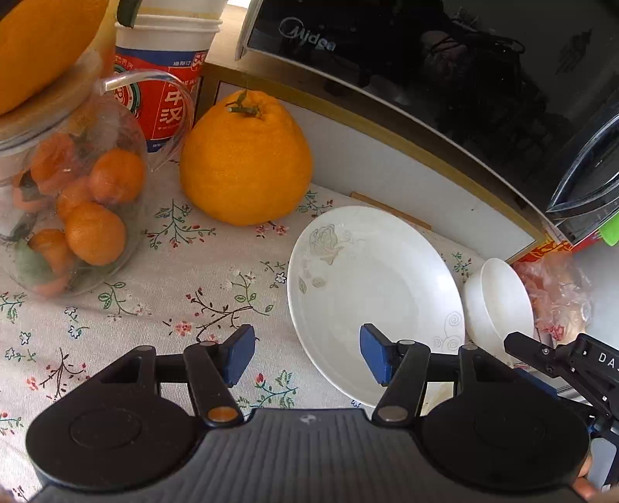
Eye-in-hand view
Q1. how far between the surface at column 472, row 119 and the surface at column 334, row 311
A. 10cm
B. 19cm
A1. B

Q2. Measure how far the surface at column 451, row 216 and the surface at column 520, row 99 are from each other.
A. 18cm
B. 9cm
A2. A

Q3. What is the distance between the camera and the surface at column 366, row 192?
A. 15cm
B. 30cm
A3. B

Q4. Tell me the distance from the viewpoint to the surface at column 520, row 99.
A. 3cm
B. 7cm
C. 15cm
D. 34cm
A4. C

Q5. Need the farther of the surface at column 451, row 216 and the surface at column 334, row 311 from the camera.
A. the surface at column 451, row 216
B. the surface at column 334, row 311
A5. A

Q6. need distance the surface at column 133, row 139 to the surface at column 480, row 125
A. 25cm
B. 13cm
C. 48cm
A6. A

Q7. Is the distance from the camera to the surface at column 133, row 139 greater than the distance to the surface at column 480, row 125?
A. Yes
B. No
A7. B

